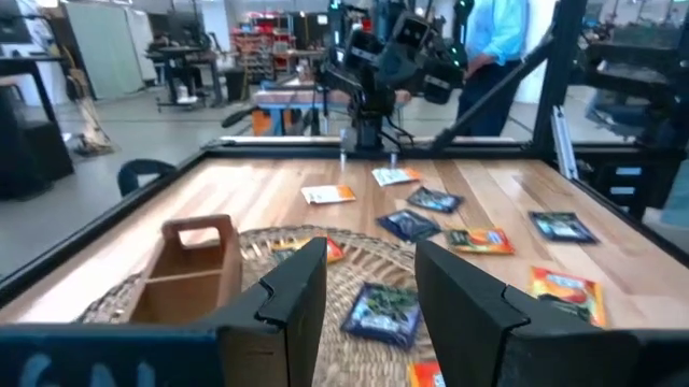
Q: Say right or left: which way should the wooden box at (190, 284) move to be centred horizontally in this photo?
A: right
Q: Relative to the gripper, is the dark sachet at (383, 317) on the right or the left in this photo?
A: right
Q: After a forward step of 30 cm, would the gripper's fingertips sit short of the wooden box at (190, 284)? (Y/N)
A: N
